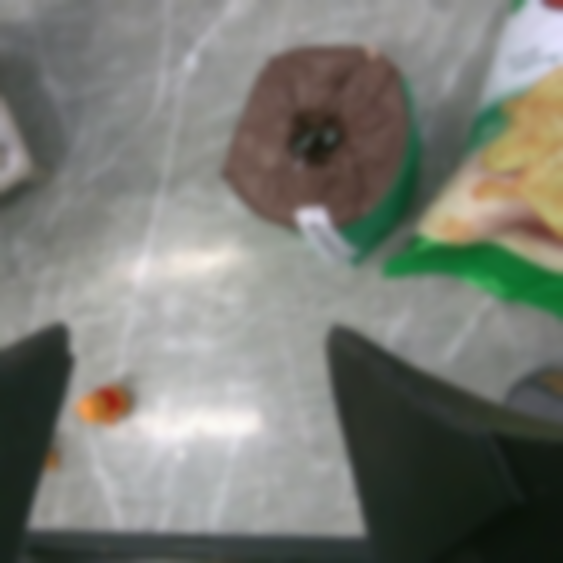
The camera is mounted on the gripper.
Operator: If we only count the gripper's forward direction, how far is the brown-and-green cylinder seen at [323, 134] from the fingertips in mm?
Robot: 186 mm
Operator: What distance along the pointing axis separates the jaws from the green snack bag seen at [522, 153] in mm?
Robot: 151 mm
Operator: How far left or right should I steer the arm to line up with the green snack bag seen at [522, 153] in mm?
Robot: right by 188 mm
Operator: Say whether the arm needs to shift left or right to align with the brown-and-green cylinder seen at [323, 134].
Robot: right
